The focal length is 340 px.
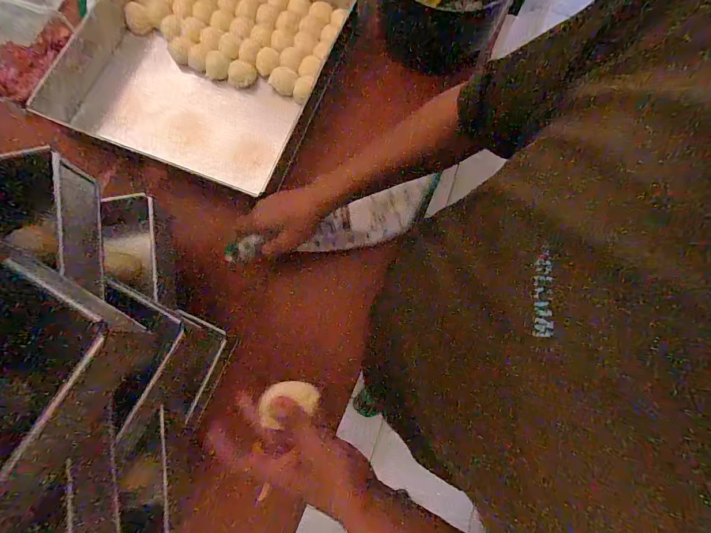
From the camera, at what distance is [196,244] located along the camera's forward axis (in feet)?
1.565

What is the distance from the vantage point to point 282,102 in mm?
619

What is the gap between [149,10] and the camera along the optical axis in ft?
2.032

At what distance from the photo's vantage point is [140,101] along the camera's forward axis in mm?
604

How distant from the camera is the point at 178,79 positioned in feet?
2.045

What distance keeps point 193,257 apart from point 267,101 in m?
0.330

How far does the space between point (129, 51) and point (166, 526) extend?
739 mm

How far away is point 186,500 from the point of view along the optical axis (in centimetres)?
34.7

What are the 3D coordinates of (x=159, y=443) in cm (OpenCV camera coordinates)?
(-21.4, 19.3, 37.4)

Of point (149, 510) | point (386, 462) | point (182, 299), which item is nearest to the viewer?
point (149, 510)

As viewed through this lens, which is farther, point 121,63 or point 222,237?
point 121,63

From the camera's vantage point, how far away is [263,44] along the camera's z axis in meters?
0.617

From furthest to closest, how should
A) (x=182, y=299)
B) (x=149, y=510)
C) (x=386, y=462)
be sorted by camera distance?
(x=386, y=462), (x=182, y=299), (x=149, y=510)

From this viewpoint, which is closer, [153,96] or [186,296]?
[186,296]

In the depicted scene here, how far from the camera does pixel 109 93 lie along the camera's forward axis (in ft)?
2.036

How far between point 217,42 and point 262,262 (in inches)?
17.04

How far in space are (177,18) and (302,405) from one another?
70.5 centimetres

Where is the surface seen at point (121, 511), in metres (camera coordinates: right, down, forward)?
(-0.217, 0.227, 0.316)

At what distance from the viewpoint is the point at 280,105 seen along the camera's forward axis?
0.619 meters

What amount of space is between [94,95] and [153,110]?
111 millimetres

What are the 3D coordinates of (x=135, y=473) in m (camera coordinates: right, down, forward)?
(-0.221, 0.208, 0.343)

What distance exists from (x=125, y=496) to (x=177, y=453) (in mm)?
56
